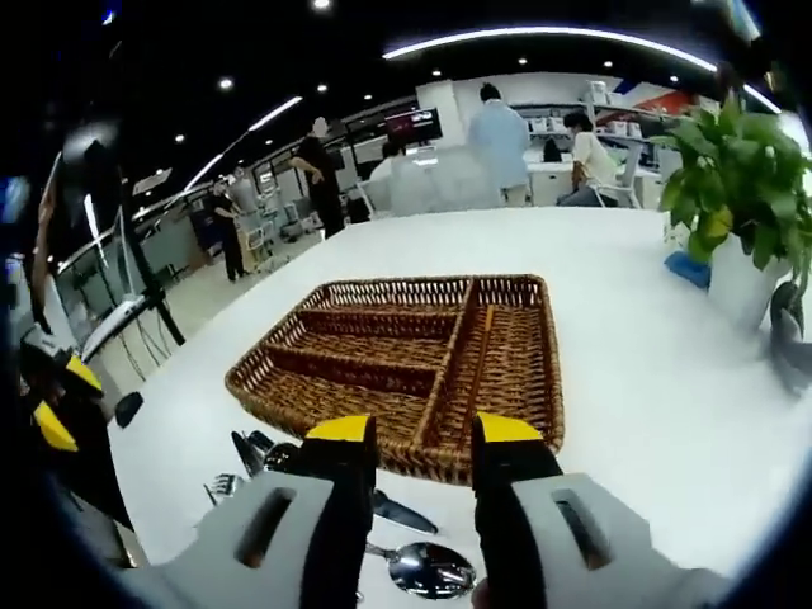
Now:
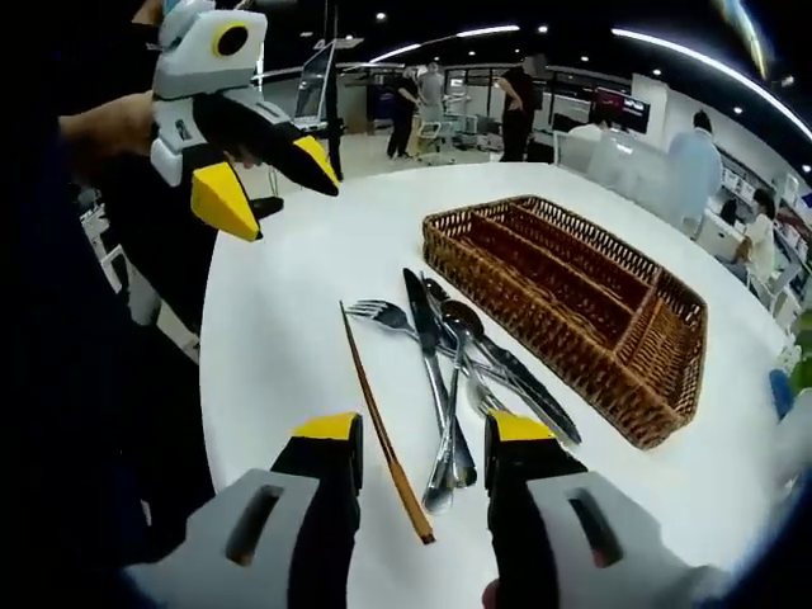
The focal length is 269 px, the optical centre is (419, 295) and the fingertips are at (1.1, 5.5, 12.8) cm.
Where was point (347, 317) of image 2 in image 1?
[214, 497]
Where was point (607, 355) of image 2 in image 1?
[405, 447]
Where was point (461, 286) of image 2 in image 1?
[278, 427]
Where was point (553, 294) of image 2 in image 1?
[363, 387]
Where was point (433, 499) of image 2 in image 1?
out of view
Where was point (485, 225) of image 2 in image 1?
[278, 352]
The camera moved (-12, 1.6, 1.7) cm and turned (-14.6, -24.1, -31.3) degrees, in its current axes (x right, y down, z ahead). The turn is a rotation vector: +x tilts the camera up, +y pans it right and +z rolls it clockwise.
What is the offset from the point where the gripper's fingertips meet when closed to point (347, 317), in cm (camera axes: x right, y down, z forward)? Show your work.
In image 1: (214, 497)
Lens distortion: too large to triangulate
Depth by eye ~ 25.7 cm
Right of the camera ~ -7.1 cm
Down from the camera ~ 2.1 cm
From the fingertips = (right, down, depth) - fingertips = (-7.1, 2.1, 25.7) - (1.1, 5.5, 12.8) = (-8.2, -3.4, 12.9) cm
Between the fingers? no
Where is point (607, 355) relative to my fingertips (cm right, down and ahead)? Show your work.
In image 1: (405, 447)
Lens distortion: too large to triangulate
Depth by eye ~ 15.8 cm
Right of the camera ~ 13.7 cm
Down from the camera ~ 4.4 cm
From the fingertips = (right, down, depth) - fingertips = (13.7, 4.4, 15.8) - (1.1, 5.5, 12.8) = (12.6, -1.1, 3.0) cm
Between the fingers? no
